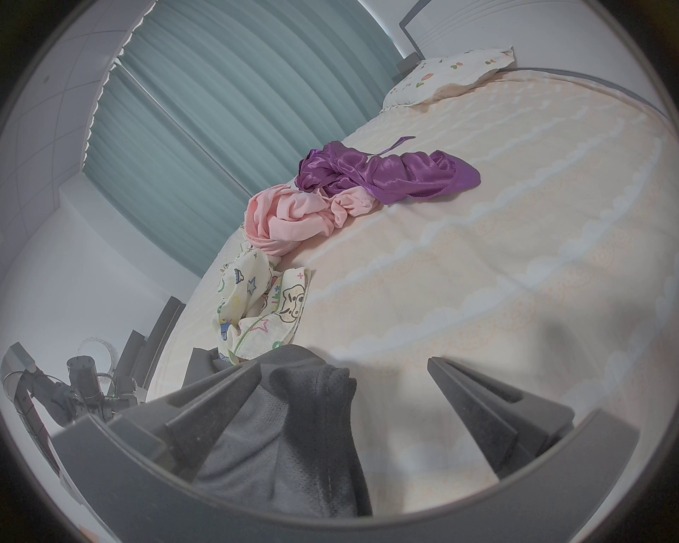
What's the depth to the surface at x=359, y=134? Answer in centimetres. 73.4 cm
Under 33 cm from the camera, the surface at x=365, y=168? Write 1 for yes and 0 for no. 1
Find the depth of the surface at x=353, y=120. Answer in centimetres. 116.2 cm
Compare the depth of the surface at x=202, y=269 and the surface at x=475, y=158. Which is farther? the surface at x=202, y=269
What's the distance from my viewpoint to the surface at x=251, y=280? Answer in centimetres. 21.2 cm
